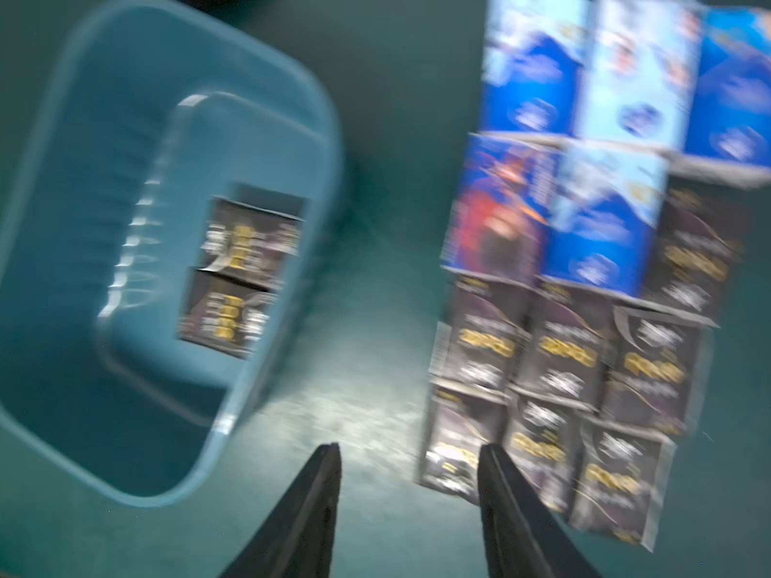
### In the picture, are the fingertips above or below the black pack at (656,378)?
In the picture, the fingertips are below the black pack at (656,378).

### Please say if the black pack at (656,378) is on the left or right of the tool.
Looks like right.

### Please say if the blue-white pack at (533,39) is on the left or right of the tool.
Looks like right.

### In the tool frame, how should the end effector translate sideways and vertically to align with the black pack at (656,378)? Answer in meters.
The sideways and vertical offset from the gripper's axis to the black pack at (656,378) is 0.153 m to the right and 0.041 m down.

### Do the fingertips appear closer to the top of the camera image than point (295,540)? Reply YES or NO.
YES.

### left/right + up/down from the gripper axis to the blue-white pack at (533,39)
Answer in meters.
Move 0.078 m to the right and 0.123 m up.

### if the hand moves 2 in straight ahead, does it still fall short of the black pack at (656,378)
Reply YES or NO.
YES

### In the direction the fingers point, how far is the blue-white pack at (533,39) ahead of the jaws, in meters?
About 0.160 m, forward only.

